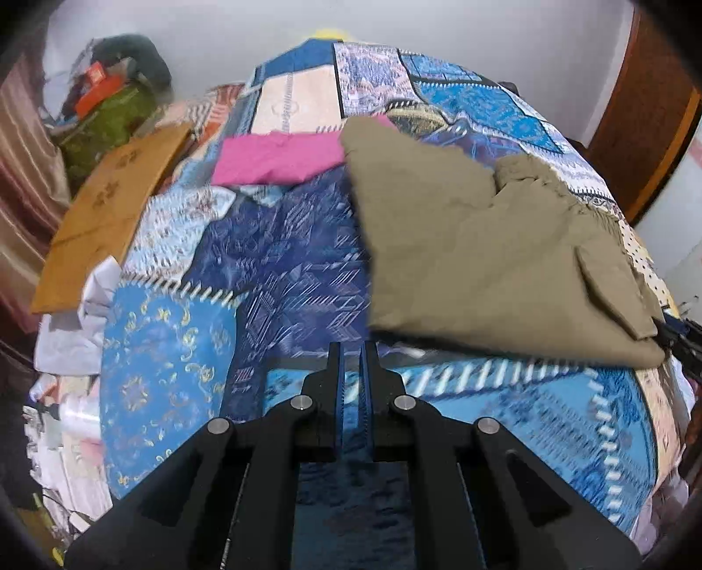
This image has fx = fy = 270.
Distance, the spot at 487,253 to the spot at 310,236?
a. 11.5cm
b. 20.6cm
a
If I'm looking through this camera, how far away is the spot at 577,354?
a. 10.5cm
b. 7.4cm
a
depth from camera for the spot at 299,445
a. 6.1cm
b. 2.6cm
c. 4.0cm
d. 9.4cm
a
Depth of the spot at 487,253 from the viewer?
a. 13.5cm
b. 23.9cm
a
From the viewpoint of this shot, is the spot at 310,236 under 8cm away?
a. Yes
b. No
b
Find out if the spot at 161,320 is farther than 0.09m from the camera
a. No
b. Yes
b
